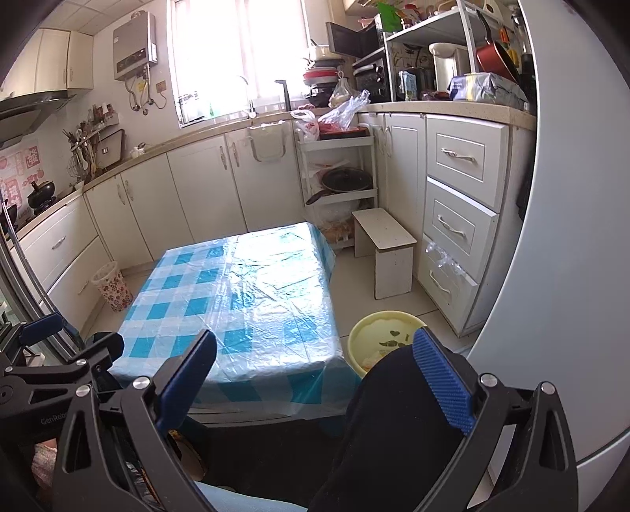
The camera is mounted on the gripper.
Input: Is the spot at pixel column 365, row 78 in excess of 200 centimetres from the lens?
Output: No.
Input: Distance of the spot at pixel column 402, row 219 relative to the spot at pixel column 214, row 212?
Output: 105.1 centimetres.
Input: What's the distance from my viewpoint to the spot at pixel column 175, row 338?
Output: 40.0 centimetres.
